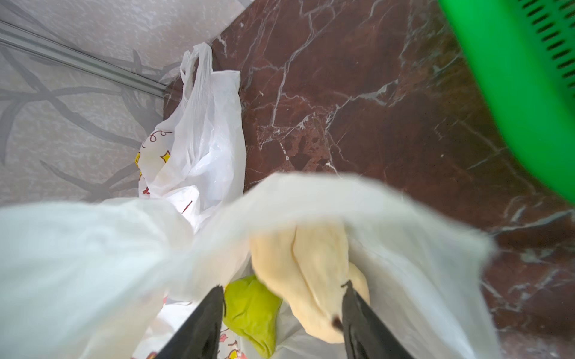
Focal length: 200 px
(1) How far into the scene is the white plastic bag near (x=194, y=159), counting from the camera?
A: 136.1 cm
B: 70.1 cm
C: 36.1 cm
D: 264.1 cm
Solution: C
